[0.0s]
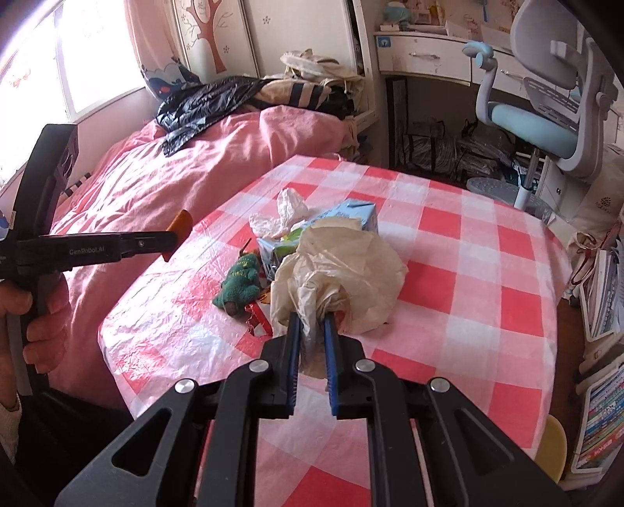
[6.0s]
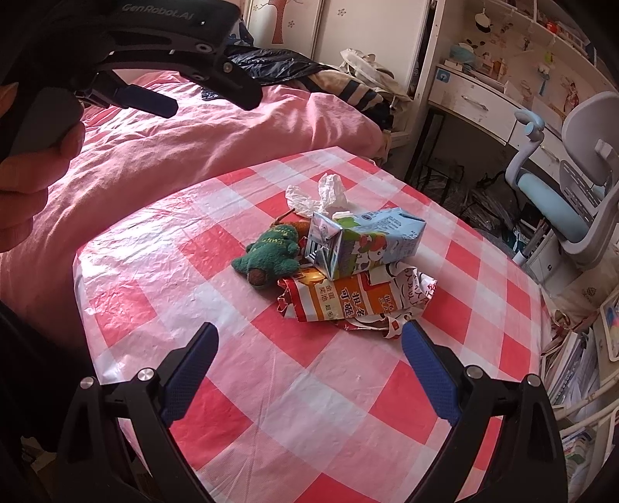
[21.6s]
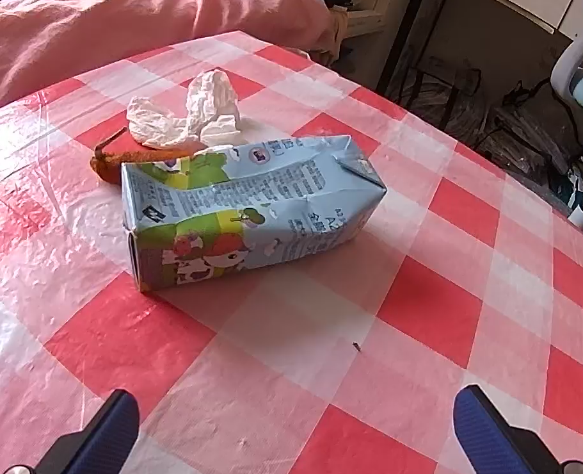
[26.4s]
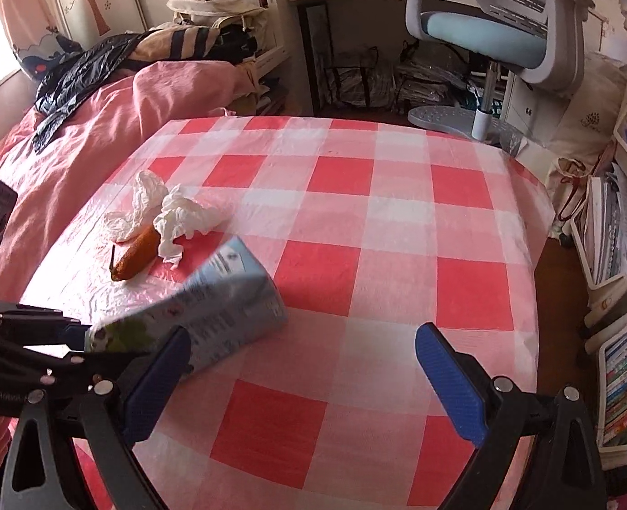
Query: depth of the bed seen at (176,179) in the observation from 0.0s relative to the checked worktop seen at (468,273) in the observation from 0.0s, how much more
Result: 6.3 inches.
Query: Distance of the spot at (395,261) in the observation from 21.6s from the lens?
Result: 8.5 inches.
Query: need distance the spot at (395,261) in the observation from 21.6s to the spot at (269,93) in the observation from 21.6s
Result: 7.4 inches.
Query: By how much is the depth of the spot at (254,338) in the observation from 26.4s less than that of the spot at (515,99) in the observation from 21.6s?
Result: 40.1 inches.
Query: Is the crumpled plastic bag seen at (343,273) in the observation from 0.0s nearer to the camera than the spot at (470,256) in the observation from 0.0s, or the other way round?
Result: The crumpled plastic bag seen at (343,273) in the observation from 0.0s.
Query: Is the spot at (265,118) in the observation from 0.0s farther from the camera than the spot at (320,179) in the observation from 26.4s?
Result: Yes.
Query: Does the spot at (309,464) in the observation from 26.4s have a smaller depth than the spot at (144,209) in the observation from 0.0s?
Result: Yes.
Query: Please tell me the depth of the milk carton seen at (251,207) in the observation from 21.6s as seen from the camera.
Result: 6.7 inches.
